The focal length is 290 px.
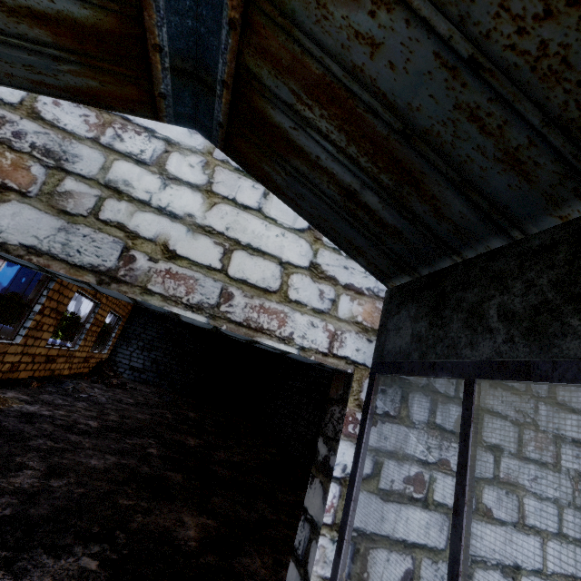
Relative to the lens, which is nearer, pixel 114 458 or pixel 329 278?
pixel 329 278

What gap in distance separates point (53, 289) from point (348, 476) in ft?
34.3

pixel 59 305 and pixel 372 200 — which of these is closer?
pixel 372 200

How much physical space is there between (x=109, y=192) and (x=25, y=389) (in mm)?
9366

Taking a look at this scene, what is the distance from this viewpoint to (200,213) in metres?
1.91

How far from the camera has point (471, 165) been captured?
47.6 inches

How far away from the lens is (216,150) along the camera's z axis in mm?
2059

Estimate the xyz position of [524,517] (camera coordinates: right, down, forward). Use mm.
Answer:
(1730, 1683, 2150)

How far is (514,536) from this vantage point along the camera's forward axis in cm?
209

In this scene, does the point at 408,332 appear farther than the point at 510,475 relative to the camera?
No

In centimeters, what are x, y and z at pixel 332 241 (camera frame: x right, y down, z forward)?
(31, -36, 217)

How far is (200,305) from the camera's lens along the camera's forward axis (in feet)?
5.84

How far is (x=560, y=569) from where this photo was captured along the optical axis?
2.15 metres

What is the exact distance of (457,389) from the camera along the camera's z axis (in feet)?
7.32

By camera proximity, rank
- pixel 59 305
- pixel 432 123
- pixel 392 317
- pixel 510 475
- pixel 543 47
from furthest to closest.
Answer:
pixel 59 305 > pixel 510 475 > pixel 392 317 > pixel 432 123 > pixel 543 47

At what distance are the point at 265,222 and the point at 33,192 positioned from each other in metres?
1.34

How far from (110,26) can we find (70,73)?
432mm

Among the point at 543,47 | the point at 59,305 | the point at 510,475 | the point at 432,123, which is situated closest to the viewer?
the point at 543,47

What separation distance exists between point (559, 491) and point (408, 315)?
205cm

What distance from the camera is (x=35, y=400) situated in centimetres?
726

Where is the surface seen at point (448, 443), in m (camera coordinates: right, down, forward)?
(1.14, 1.10, 2.10)

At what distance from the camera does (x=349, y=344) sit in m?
2.03

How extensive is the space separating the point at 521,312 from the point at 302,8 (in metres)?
1.47
